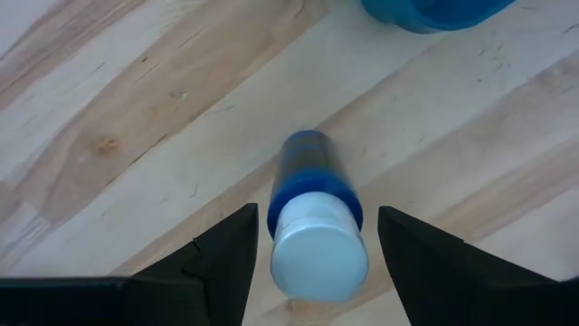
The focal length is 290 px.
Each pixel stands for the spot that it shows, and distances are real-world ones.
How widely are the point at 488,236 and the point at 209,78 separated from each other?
7.93 inches

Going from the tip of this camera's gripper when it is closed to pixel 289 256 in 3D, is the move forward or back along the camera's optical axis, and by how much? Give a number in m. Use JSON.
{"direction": "back", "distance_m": 0.030}

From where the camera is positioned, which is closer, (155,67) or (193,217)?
(155,67)

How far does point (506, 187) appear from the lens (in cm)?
18.0

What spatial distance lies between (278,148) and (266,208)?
4.1cm

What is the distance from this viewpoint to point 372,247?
197mm

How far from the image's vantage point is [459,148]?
172 mm

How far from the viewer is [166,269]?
0.062 metres

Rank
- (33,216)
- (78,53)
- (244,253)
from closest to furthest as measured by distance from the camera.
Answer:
(244,253) → (78,53) → (33,216)

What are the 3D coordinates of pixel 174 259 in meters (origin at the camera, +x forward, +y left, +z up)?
(0.066, 0.027, -0.021)

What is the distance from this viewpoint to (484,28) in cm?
15.0

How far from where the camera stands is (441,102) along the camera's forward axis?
16.3cm

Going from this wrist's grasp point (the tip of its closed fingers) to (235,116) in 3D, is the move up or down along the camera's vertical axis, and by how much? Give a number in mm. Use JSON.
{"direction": "up", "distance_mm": 47}

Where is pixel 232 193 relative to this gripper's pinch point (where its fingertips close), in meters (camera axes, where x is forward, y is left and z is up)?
(0.074, 0.048, 0.002)

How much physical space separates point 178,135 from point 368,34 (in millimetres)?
119

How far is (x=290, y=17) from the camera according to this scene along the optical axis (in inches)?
5.90

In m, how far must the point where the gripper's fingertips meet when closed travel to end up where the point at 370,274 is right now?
0.120

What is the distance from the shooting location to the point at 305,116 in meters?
0.167

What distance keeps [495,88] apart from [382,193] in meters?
0.085

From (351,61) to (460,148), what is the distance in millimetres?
83

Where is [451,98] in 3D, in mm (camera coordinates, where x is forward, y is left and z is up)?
(162, -89, 38)

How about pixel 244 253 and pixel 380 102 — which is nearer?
pixel 244 253

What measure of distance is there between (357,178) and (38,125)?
0.631ft

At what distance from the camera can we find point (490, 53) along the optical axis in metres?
0.154

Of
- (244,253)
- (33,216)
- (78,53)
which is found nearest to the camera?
(244,253)

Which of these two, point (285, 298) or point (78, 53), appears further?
point (285, 298)

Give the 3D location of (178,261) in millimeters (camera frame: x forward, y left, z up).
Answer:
(65, 25, -21)
